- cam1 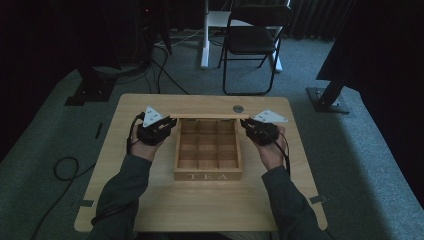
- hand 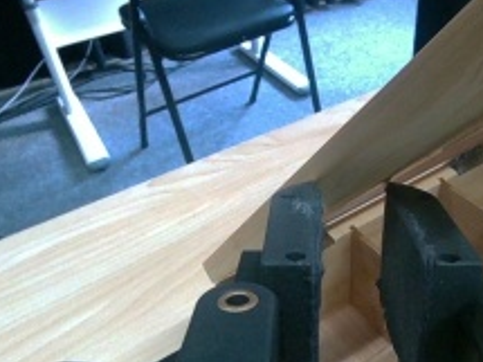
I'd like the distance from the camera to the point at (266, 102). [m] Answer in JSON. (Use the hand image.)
{"result_m": 1.73}

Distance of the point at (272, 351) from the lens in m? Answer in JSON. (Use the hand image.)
{"result_m": 0.06}

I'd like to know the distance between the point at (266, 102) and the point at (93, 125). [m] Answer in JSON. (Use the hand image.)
{"result_m": 0.60}

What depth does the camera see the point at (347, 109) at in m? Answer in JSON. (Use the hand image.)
{"result_m": 0.51}

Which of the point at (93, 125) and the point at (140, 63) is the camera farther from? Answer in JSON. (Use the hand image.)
{"result": "point at (93, 125)"}

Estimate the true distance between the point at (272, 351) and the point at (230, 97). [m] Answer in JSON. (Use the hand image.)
{"result_m": 1.76}

